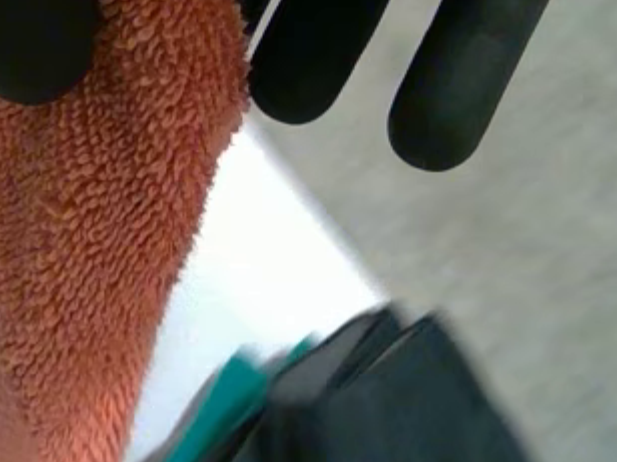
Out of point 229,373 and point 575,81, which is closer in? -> Point 229,373.
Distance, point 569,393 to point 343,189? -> Around 26.9 centimetres.
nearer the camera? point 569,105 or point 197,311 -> Point 197,311.
